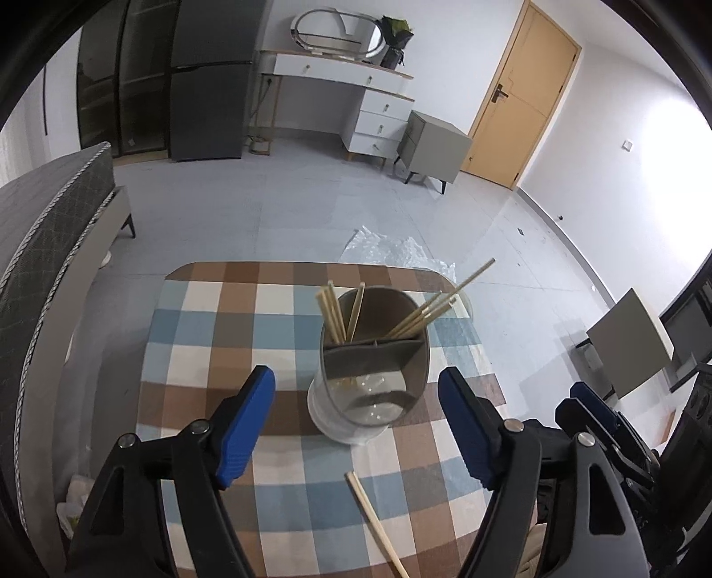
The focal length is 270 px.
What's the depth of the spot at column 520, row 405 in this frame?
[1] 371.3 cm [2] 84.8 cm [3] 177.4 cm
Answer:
[2] 84.8 cm
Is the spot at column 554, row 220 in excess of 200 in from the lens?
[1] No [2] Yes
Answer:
[1] No
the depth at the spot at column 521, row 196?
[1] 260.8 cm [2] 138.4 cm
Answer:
[1] 260.8 cm
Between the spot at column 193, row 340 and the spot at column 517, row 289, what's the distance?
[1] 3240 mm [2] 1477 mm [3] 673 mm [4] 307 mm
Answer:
[2] 1477 mm
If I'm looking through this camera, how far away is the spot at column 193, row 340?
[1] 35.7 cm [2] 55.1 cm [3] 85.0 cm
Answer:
[1] 35.7 cm
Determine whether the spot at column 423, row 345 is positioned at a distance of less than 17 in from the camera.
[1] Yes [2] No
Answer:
[1] Yes
